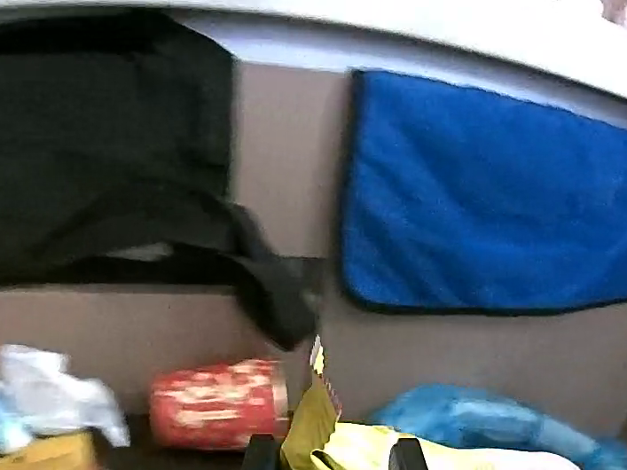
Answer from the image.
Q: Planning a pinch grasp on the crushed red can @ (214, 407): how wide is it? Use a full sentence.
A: The width across the crushed red can @ (214, 407) works out to 0.058 meters.
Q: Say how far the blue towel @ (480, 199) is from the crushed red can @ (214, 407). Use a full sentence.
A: A straight line from the blue towel @ (480, 199) to the crushed red can @ (214, 407) would be 0.235 meters long.
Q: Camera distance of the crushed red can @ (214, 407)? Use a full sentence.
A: The crushed red can @ (214, 407) appears at a camera distance of 0.346 meters.
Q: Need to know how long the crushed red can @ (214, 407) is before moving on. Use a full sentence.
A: In the real world, the longest dimension of the crushed red can @ (214, 407) is about 0.092 meters.
